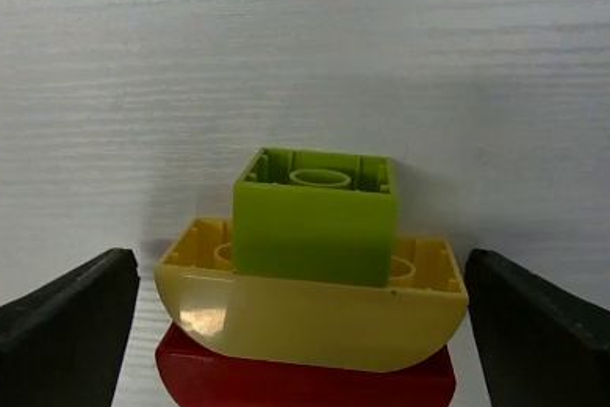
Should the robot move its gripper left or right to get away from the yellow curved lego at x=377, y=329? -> Left.
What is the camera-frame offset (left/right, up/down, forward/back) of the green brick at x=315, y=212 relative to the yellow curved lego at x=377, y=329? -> Left: 1.2 cm, then up: 2.2 cm, then back: 0.3 cm.
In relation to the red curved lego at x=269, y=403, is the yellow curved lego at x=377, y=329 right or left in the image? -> Right.
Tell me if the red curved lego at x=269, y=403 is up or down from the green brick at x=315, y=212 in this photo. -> Down.
